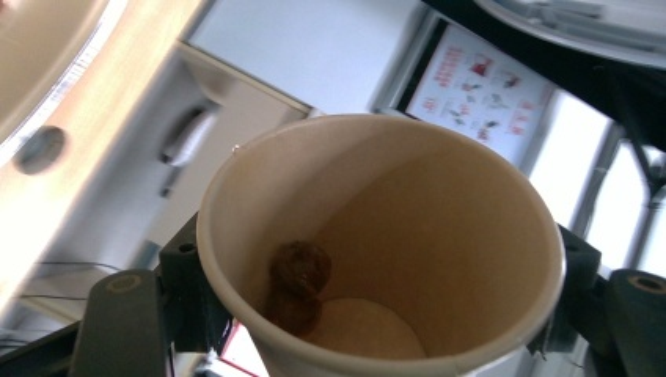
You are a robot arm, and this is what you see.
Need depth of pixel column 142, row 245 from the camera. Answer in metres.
1.329 m from the camera.
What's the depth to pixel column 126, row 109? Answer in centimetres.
38.8 cm.
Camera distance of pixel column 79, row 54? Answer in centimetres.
The camera is 12.9 cm from pixel column 79, row 54.
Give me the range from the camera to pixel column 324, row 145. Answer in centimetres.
The depth is 10.4 cm.
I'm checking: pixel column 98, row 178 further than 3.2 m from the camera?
no
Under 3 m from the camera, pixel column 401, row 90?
yes
